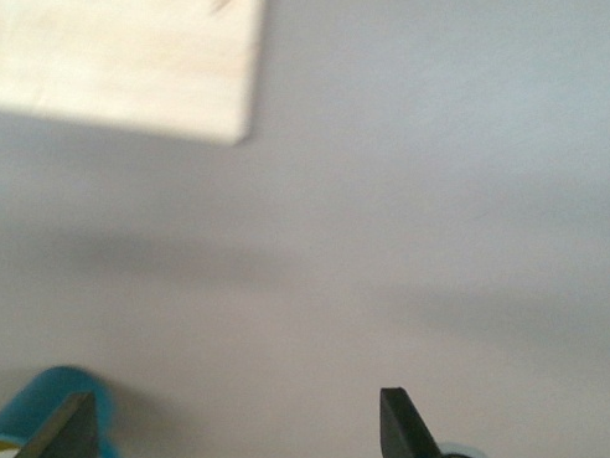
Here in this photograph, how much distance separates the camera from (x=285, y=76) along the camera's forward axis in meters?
0.343

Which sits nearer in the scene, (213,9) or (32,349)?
(213,9)

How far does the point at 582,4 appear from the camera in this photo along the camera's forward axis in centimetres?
33.9

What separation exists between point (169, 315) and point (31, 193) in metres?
0.144

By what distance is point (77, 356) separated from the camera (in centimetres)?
39.0

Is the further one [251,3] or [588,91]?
[588,91]

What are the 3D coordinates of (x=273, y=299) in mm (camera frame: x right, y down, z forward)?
(-26, 56, 383)

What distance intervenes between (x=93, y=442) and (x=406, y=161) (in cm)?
28.2

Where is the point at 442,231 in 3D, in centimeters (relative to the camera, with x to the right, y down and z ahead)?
(10.4, 0.2, 37.4)

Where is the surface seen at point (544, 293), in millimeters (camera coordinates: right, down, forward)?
(187, 50, 388)

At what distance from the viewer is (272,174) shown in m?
0.359

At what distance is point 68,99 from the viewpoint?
1.066 ft

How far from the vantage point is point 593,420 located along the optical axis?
41.5cm

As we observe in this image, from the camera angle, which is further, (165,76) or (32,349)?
(32,349)

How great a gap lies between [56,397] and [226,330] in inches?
5.41

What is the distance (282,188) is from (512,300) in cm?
20.2

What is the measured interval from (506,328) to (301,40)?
0.898 feet

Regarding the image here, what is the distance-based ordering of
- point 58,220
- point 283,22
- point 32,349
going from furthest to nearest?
point 32,349, point 58,220, point 283,22

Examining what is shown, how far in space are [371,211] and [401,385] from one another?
149 millimetres

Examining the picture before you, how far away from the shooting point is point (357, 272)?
379 millimetres

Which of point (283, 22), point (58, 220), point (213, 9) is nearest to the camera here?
point (213, 9)

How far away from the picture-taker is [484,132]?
357 millimetres

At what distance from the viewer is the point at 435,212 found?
370 mm
